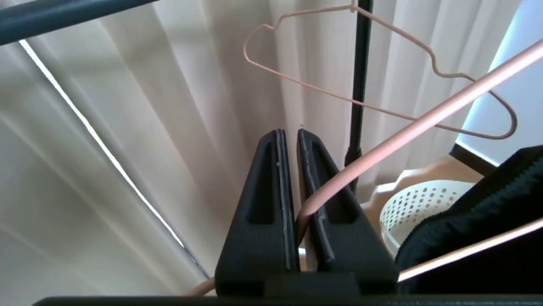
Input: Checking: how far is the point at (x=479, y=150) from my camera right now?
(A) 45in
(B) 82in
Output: A
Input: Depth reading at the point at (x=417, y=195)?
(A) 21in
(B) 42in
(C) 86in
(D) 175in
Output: B
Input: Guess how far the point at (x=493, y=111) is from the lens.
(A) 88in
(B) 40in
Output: B
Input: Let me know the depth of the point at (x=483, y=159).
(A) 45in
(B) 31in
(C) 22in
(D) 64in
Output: A
